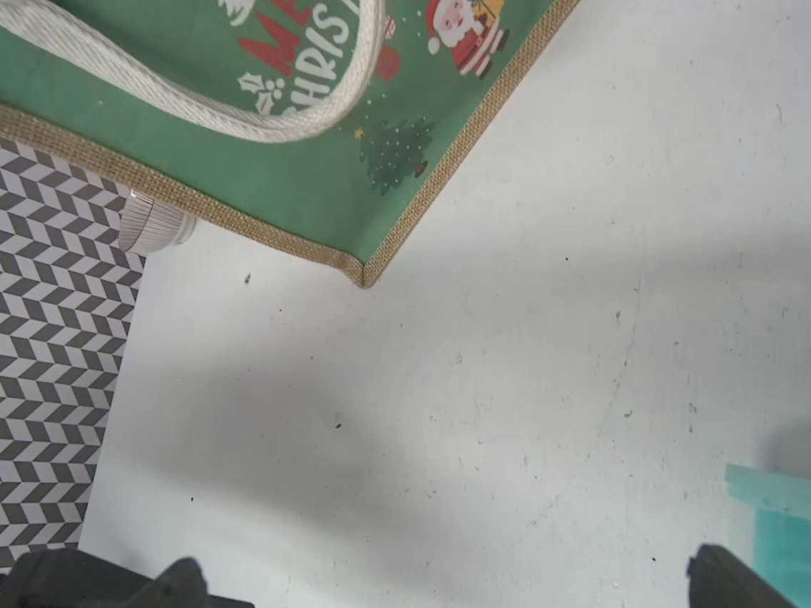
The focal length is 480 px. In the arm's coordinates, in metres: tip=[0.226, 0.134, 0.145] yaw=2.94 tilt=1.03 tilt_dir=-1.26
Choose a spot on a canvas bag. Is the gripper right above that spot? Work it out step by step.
Canvas bag: pixel (261, 36)
Spot straight below the gripper: (642, 550)
Gap right in the image ≈ -0.095 m
Gap up in the image ≈ 0.204 m
Image right, in the arm's axes = (cos(yaw), sin(yaw)) = (cos(2.94), sin(2.94)) = (-0.980, 0.200)
Image up, in the arm's axes = (-sin(yaw), cos(yaw)) = (-0.200, -0.980)
Move = gap right × image right + gap up × image up = -0.095 × (-0.980, 0.200) + 0.204 × (-0.200, -0.980) = (0.052, -0.219) m
Target = tip + move = (0.226, 0.134) + (0.052, -0.219) = (0.278, -0.085) m
Length of the move = √(0.052² + (-0.219)²) = 0.225 m
Lined up (within 0.02 m)? 0.225 ≥ 0.02, so no
